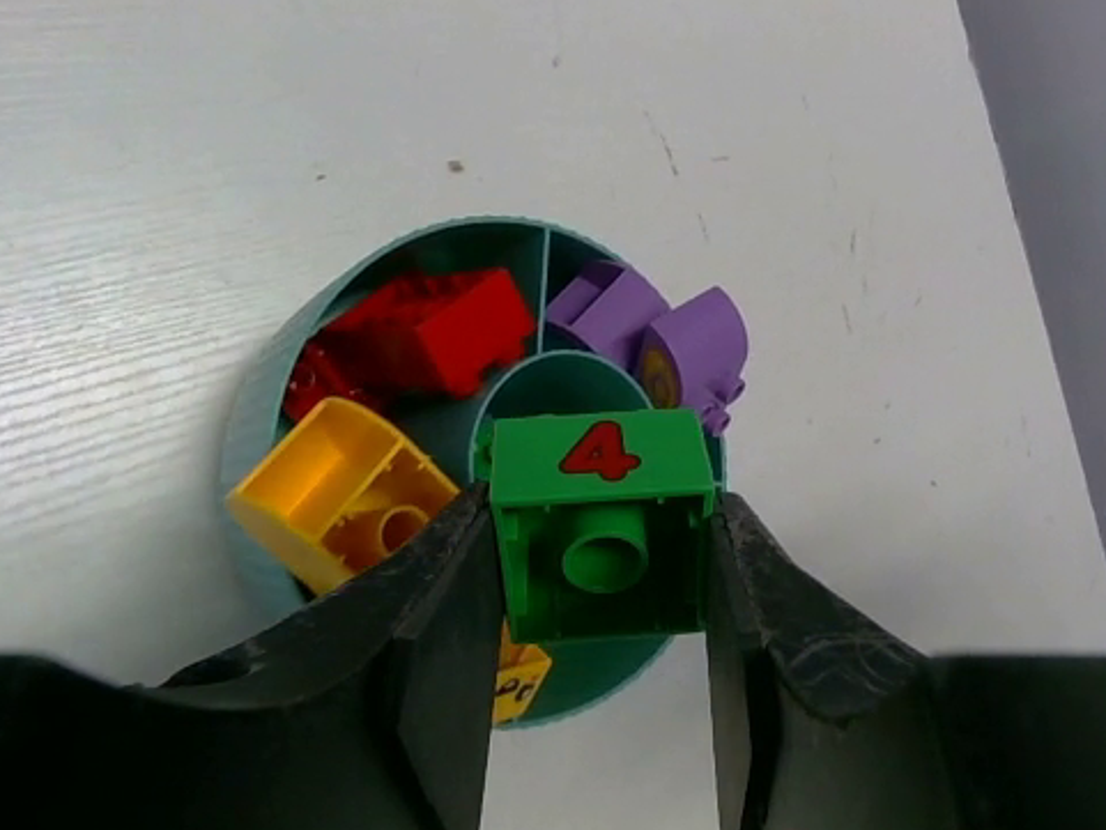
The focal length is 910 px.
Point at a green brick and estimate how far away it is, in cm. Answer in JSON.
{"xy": [603, 543], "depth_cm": 13.9}
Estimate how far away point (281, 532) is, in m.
0.193
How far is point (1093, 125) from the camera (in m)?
0.595
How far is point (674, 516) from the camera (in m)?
0.138
